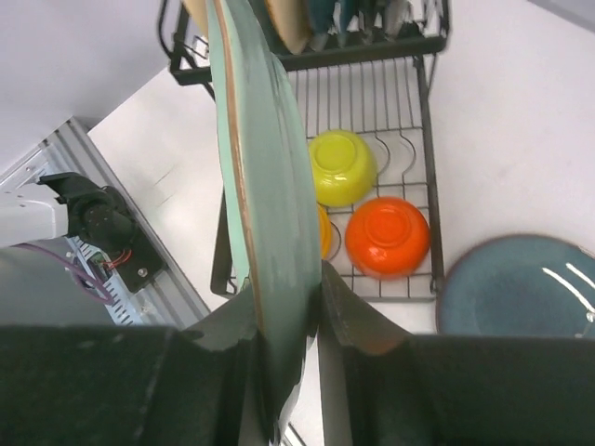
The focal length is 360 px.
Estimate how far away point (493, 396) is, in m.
0.03
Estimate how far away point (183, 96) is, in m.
0.68
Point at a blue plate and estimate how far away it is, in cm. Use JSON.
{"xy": [519, 285], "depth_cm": 44.0}
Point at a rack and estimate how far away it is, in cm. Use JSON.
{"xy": [368, 90], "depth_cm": 58.6}
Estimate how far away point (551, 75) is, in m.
0.54
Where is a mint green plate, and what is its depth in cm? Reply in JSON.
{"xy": [263, 149], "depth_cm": 8.9}
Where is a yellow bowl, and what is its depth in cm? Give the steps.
Position in the image: (341, 158)
Opposite edges: (338, 130), (350, 203)
Size in the image = √((350 - 338)² + (203 - 130)²) = 74 px
True size ≈ 10.2 cm
Depth = focal length · true size / size in the image = 360 · 10.2 / 74 = 49.6 cm
